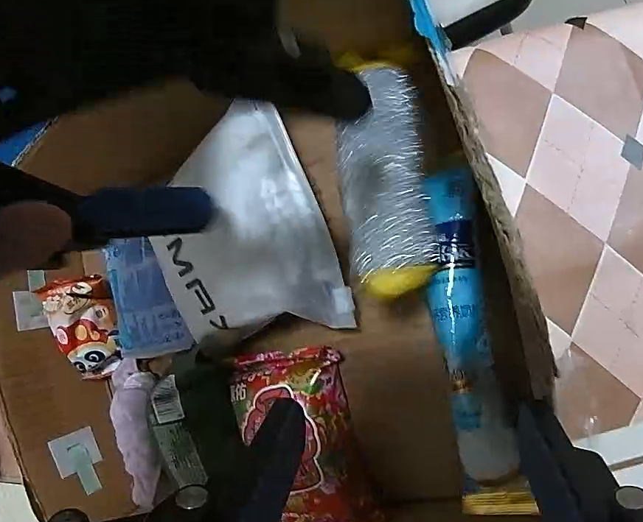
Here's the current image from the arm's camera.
(1) I need to know: is the red snack bag at (325, 440) nearer the camera than the point at (623, 509) is? Answer yes or no.
Solution: no
(2) What's the depth to the long blue-white pack at (469, 337)? I need it in centimetres. No need to be exact.
Solution: 19
(3) camera to the point at (159, 196) distance pls
I need it in centimetres. No need to be exact.
Solution: 17
(4) ok so the orange cartoon bag at (78, 322) and the white pouch at (259, 227), which one is further away from the camera in this shot
Solution: orange cartoon bag
(5) In three-dimensional space, how far apart are the red snack bag at (325, 440) and the long blue-white pack at (469, 337)? I need it in centimetres. No need to be exact.
Solution: 9
(6) What's the distance from my viewpoint to the point at (382, 465)? I need it in centimetres. No need to be exact.
Solution: 23
(7) The blue pack at (144, 300): less than 10cm from camera? Answer yes or no.
Solution: no
